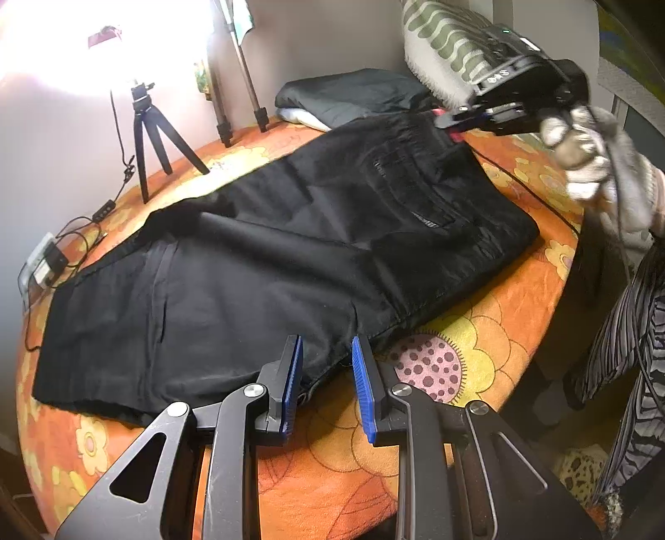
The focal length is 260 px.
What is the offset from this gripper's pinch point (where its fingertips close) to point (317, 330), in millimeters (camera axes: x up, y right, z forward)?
(-2, -5, 32)

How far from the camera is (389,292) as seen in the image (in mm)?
164

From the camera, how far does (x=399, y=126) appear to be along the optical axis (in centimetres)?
25.9

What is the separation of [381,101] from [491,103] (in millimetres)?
233

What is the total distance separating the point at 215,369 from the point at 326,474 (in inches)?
3.98

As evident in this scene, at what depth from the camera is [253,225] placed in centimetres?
21.1

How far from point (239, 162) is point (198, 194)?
95 mm

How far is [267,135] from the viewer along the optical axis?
0.445m

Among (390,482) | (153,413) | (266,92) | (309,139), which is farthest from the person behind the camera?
(266,92)

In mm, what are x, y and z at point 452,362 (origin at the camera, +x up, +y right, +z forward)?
(-59, 85, 150)

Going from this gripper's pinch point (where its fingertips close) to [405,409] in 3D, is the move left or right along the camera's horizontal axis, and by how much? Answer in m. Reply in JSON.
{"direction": "right", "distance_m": 0.024}

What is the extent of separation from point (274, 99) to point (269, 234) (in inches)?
19.66

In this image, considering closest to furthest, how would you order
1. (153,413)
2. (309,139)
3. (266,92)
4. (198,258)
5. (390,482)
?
(390,482) → (153,413) → (198,258) → (309,139) → (266,92)

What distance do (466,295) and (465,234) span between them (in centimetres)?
5.9

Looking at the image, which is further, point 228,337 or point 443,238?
point 443,238

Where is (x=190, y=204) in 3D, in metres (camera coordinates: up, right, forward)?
(0.079, -0.153, 0.249)

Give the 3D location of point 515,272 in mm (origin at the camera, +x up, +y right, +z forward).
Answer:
(2, 172, 185)

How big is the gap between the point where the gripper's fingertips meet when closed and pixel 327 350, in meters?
0.023

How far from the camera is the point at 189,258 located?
229 mm

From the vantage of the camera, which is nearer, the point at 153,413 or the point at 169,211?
the point at 153,413

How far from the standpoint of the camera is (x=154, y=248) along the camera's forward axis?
258 mm

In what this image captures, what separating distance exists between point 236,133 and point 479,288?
1.838ft

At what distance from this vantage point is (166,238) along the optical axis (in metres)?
0.256

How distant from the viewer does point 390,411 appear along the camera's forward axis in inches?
2.70

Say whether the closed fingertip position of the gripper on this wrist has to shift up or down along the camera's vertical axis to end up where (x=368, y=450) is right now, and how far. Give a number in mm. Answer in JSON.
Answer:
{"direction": "down", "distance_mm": 69}

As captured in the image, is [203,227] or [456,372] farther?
[203,227]

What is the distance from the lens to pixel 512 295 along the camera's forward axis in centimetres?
17.2
